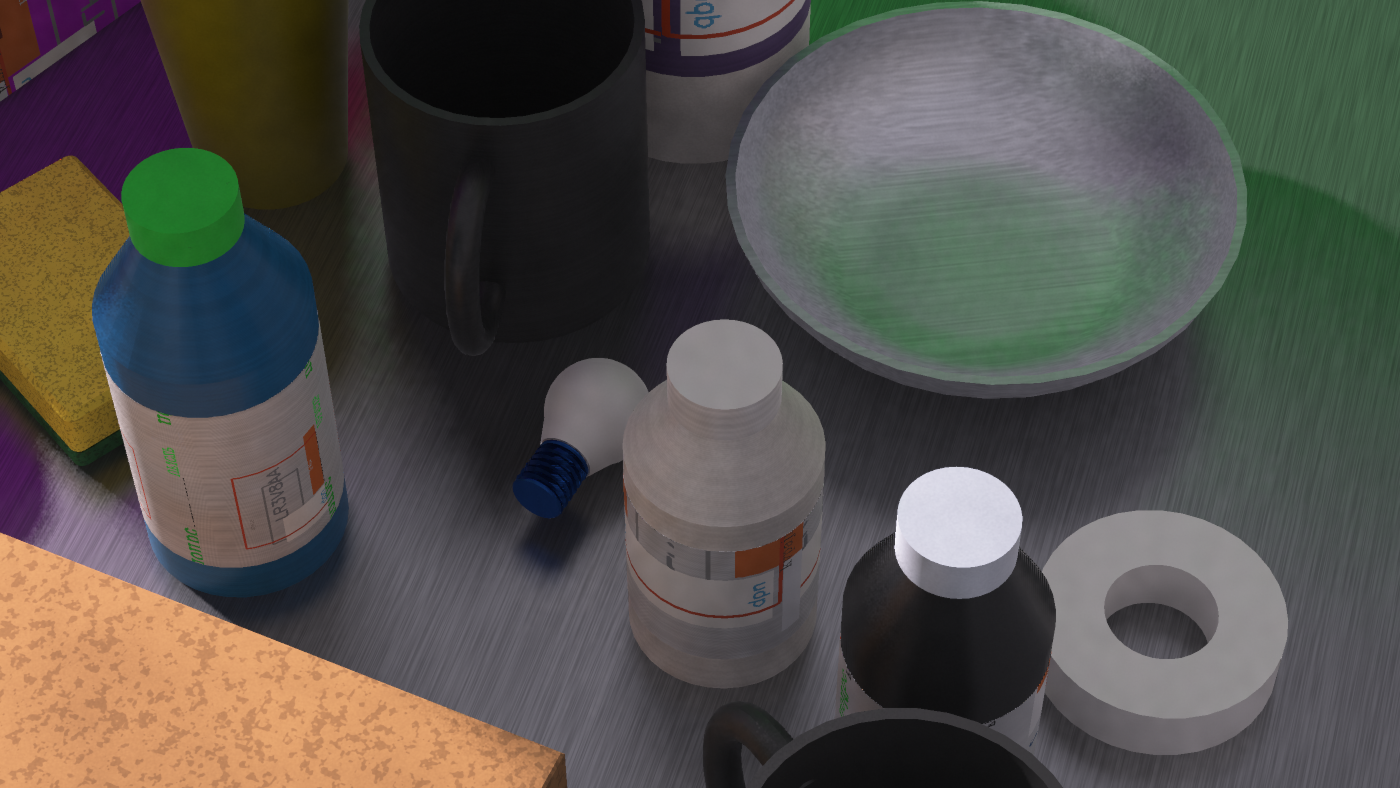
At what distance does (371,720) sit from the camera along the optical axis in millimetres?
749

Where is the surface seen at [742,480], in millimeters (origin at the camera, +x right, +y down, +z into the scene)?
(11, 23, 748)

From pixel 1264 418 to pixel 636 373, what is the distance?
0.629 feet

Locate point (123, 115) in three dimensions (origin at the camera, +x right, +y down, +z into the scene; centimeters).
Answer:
(-19.1, -9.2, 95.3)

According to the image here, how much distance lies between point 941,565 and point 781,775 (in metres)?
0.062

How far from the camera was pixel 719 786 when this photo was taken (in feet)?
2.401

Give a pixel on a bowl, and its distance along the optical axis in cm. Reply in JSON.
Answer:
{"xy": [985, 198], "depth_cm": 92.4}

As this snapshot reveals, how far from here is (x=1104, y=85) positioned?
3.038 ft

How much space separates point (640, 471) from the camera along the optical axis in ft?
2.490

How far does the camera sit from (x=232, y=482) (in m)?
0.790

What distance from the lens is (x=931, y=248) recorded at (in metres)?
0.910

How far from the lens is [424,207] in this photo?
0.854m

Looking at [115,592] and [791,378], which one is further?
[791,378]

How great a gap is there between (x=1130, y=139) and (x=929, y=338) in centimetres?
9.9

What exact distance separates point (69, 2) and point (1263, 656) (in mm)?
448

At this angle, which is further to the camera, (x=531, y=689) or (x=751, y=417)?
(x=531, y=689)

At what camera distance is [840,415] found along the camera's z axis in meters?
0.874

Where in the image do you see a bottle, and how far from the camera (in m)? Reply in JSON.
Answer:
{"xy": [950, 611], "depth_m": 0.695}

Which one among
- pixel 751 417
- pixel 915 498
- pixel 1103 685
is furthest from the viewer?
pixel 1103 685
